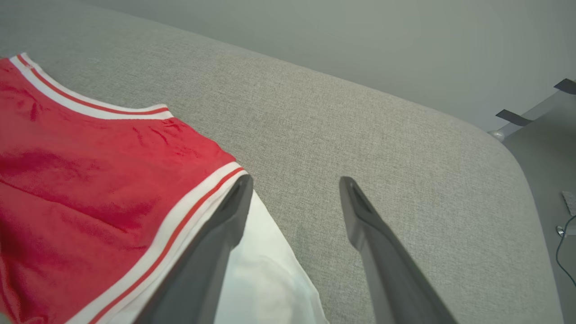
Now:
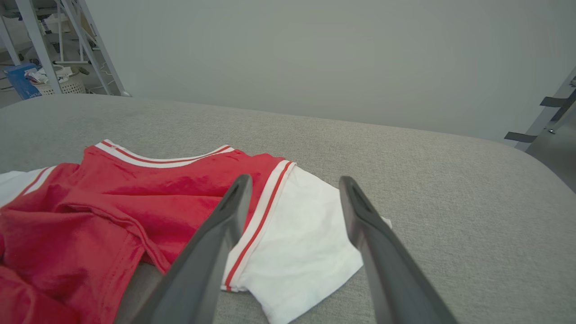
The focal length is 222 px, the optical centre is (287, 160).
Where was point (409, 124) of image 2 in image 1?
[392, 78]
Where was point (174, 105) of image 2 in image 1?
[55, 12]
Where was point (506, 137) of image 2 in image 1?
[498, 114]
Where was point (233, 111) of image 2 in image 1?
[138, 31]
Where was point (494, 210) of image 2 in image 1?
[429, 251]
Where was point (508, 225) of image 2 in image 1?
[437, 275]
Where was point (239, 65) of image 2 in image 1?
out of view
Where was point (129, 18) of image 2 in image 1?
out of view
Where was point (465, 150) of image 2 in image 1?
[435, 146]
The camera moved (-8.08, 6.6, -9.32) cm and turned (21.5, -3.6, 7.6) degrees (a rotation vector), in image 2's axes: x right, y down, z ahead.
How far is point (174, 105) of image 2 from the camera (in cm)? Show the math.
Match in image 1: (55, 12)
Lens distortion: too large to triangulate
Depth ≈ 41.8 cm
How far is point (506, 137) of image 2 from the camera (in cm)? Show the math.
Match in image 1: (498, 114)
Lens distortion: too large to triangulate
Depth ≈ 50.2 cm
